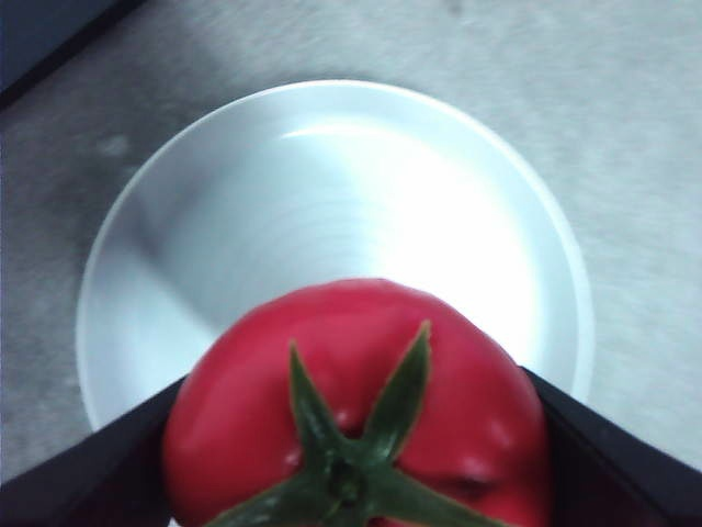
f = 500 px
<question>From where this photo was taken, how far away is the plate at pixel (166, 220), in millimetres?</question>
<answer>I'd say 182 millimetres.</answer>
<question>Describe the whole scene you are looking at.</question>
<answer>A shiny red tomato with a green stem is close to the camera, between dark gripper parts at the bottom of the view. Behind it is a round, pale dish on a speckled grey surface. A dark object shows in the top left corner.</answer>
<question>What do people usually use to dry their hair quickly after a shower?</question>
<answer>A hair dryer.</answer>
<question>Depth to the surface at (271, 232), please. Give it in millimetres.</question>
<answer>It's 192 millimetres away.</answer>
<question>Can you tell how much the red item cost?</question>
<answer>No, I can't tell its price.</answer>
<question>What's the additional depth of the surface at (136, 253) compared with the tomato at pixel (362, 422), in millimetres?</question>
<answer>The surface at (136, 253) is 91 millimetres farther back.</answer>
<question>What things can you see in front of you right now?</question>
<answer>A tomato, a round white dish, a grey surface and dark gripper parts.</answer>
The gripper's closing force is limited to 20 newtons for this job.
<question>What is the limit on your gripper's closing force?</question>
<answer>My closing force is limited to 20 newtons.</answer>
